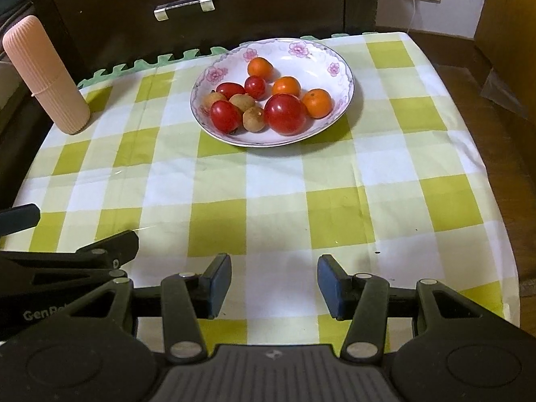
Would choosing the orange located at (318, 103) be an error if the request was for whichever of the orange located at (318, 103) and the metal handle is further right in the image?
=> No.
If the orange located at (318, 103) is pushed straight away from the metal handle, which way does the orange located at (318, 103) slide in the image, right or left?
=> Right.
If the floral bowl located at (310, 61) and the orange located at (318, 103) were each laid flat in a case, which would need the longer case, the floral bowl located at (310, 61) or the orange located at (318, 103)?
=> The floral bowl.
